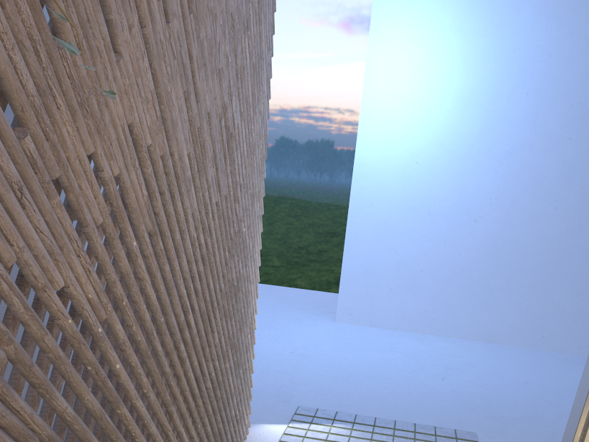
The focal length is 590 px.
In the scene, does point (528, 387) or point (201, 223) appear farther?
point (528, 387)

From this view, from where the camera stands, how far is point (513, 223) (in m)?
8.33

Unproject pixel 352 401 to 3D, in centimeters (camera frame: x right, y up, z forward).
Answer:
(54, -158, 538)

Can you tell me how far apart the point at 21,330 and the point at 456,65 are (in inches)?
259

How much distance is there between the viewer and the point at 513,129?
27.3ft

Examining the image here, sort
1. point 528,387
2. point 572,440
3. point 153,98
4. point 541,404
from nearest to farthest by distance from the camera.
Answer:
point 153,98
point 572,440
point 541,404
point 528,387

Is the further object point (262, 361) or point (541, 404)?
point (262, 361)

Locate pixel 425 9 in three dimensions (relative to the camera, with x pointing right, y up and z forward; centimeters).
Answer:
(155, 228, 849)

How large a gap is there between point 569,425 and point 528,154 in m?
6.30

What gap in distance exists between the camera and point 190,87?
2292 mm

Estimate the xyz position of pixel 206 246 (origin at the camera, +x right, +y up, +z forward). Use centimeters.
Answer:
(-37, -11, 267)

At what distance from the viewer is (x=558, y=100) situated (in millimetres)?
8216

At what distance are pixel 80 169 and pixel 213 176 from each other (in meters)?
1.34

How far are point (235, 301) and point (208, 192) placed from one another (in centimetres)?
98

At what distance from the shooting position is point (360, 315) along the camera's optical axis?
28.7ft

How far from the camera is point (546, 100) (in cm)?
824

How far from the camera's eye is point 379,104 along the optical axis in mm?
8620

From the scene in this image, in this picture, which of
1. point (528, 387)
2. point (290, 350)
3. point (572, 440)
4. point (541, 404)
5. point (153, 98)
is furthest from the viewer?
point (290, 350)

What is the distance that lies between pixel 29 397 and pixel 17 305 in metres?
0.27

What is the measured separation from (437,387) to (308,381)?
1.38 meters

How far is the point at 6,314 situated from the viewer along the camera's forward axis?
3.86 ft

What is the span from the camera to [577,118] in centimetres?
818

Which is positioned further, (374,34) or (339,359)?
(374,34)
